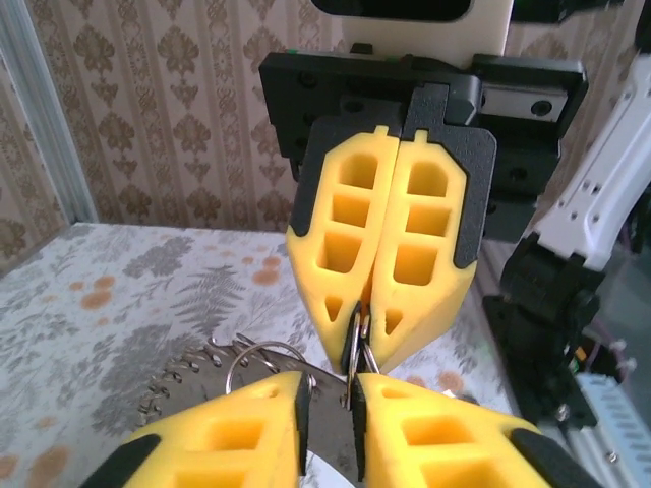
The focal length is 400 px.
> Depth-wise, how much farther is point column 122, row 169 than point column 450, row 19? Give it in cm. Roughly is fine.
63 cm
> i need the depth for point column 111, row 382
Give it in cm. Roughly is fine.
43 cm
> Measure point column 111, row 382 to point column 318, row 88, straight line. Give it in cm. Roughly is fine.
44 cm
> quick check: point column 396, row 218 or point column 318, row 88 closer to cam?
point column 396, row 218
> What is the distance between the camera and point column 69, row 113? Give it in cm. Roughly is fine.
70 cm
